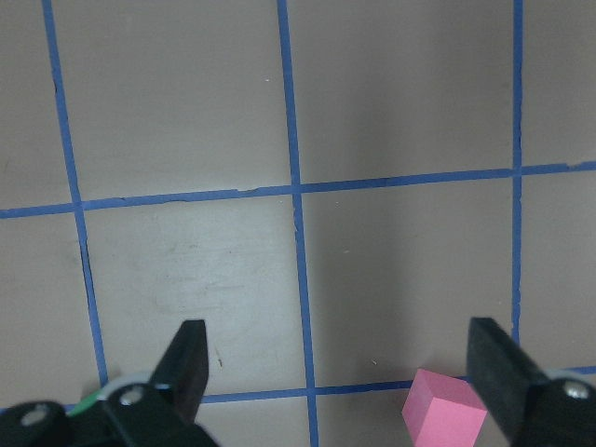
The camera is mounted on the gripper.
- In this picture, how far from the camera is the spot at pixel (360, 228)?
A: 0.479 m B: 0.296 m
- A: 0.479 m
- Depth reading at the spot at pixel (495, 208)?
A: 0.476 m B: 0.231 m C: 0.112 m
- A: 0.476 m
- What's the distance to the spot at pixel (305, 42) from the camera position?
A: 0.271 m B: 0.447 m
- B: 0.447 m
